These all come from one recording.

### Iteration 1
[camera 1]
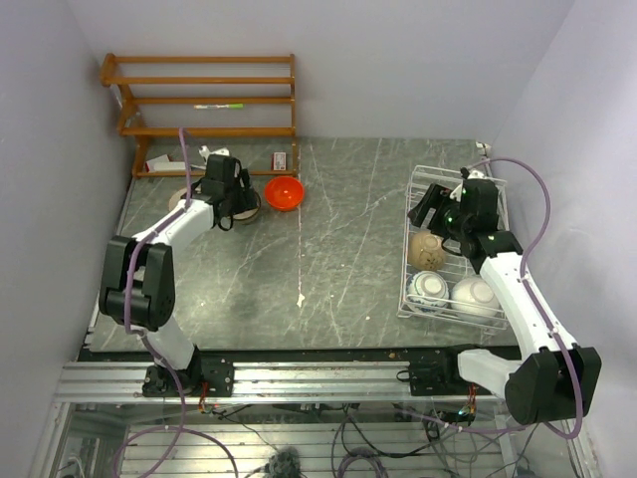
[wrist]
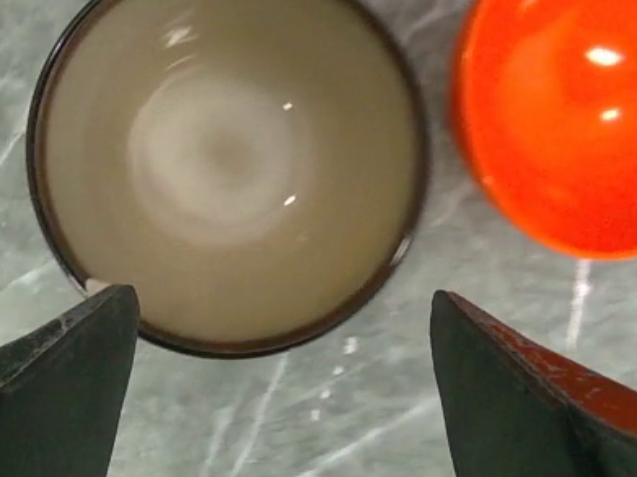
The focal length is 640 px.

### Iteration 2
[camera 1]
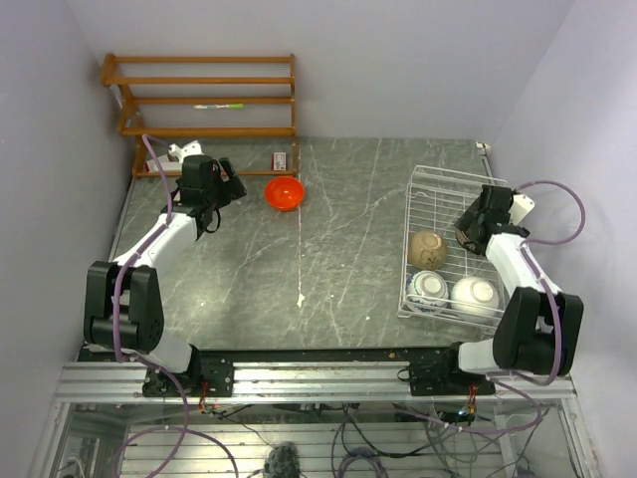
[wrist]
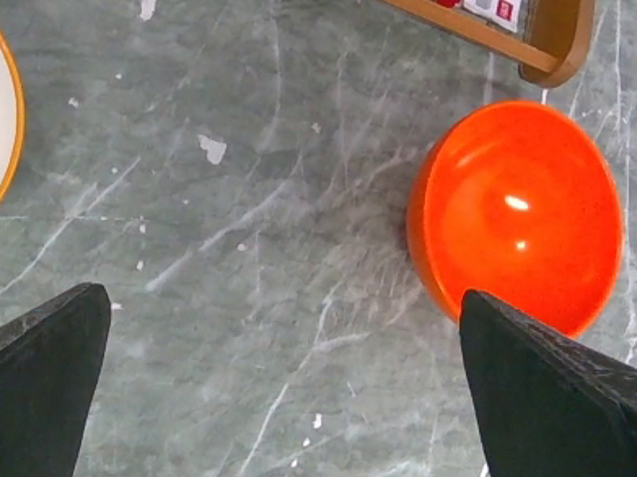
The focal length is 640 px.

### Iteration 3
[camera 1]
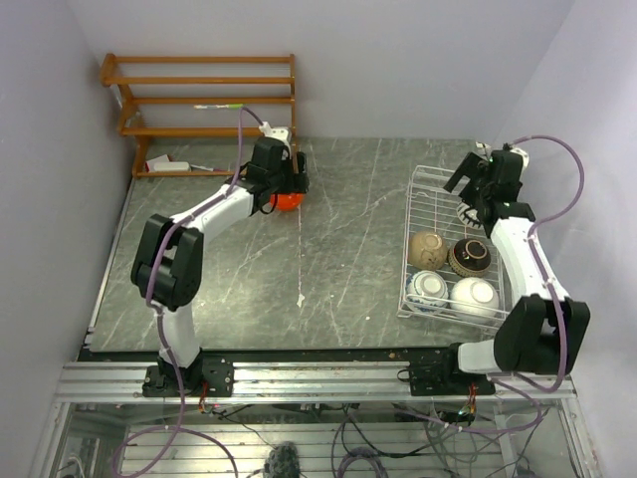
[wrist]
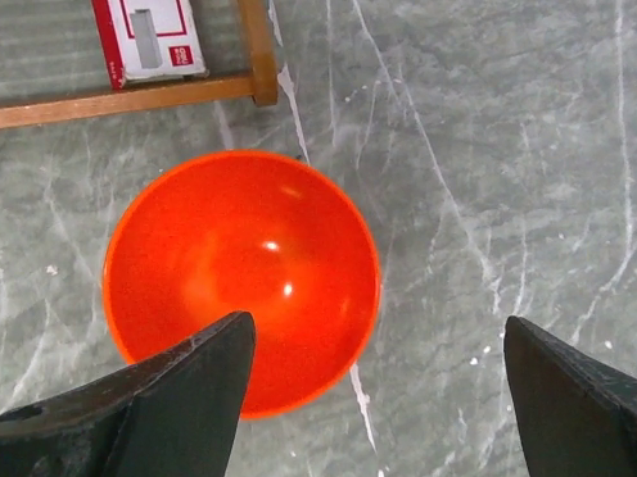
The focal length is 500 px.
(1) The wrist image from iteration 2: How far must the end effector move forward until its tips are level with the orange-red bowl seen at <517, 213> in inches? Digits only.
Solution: 4.9
